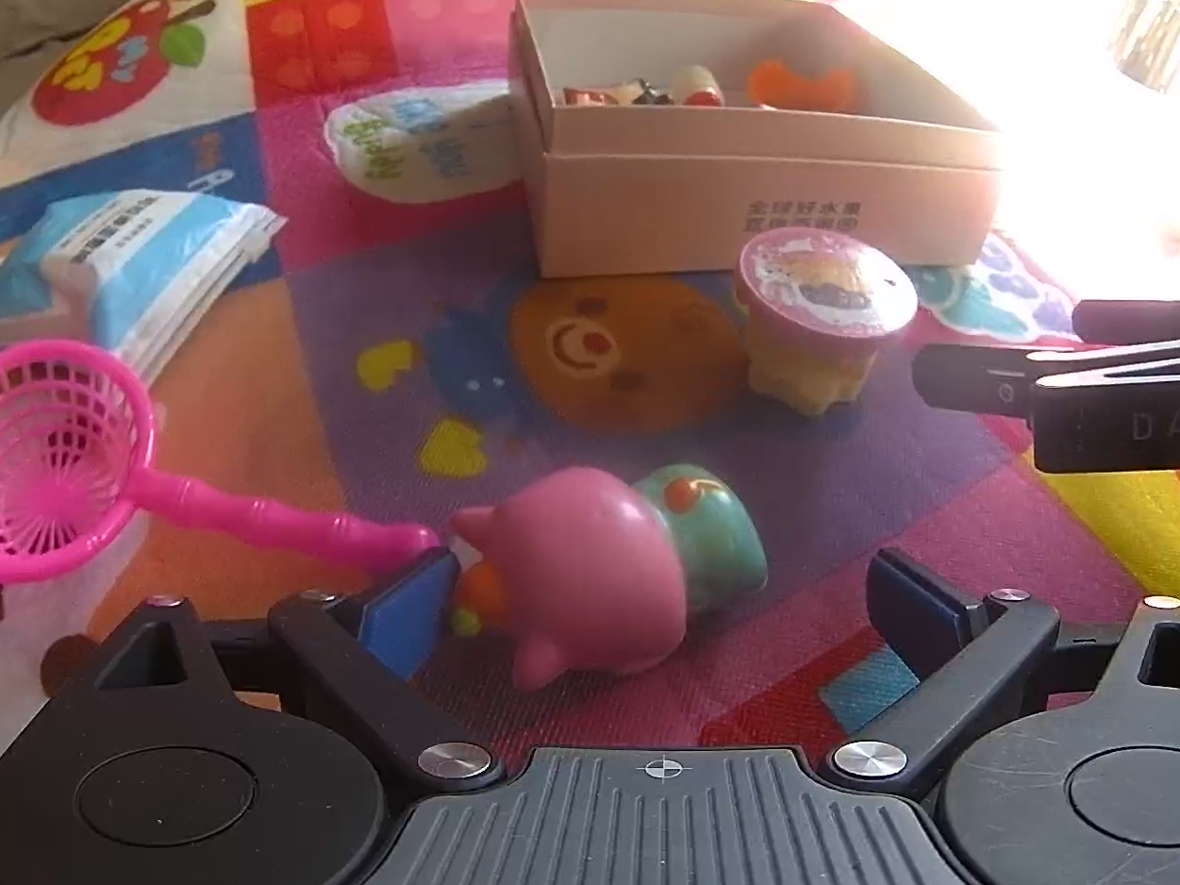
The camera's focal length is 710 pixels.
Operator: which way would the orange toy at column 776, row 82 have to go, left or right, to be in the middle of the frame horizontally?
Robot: left
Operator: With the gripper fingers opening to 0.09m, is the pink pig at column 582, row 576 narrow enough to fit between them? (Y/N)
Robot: Y
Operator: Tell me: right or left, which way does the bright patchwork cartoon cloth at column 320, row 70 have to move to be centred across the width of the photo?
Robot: right
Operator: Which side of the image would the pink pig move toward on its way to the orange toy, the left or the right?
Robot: right
